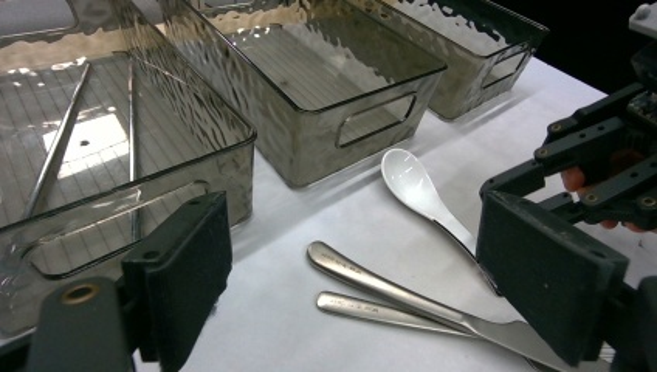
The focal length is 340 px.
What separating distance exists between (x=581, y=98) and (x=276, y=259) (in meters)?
0.470

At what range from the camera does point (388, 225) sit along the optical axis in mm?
258

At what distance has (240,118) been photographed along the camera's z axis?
19.8cm

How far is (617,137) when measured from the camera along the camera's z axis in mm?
200

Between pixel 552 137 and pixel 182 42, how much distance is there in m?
0.336

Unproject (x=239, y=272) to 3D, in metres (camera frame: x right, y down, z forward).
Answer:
(-0.057, 0.055, 0.215)

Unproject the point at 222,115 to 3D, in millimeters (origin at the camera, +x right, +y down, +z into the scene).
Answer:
(-68, -46, 216)

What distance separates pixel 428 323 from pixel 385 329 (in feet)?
0.090

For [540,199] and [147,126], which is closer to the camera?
[147,126]

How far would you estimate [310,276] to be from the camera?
0.724 ft

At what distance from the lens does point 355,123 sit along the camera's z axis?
33.2 centimetres

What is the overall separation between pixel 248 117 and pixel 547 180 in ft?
0.943

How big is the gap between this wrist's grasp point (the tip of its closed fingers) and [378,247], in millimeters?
138

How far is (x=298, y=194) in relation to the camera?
265 millimetres

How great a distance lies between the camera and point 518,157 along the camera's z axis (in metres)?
0.342

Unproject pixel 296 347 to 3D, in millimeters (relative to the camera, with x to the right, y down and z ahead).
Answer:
(-18, 92, 190)

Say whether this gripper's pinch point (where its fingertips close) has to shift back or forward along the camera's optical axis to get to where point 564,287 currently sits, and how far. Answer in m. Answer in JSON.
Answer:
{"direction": "back", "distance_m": 0.045}

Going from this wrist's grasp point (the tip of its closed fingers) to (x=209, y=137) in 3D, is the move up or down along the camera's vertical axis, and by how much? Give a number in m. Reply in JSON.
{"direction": "up", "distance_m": 0.044}

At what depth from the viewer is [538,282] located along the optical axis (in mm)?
75

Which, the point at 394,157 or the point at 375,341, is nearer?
the point at 375,341

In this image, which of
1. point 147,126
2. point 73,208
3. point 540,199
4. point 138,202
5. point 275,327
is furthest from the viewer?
point 540,199

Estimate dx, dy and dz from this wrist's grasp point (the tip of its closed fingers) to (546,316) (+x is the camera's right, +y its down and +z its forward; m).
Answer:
(0.038, 0.021, -0.040)

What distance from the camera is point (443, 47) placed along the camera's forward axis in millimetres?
328

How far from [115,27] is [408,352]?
385mm

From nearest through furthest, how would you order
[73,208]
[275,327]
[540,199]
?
1. [73,208]
2. [275,327]
3. [540,199]

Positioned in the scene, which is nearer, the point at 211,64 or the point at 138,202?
the point at 138,202

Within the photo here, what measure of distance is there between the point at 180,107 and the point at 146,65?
7.1 centimetres
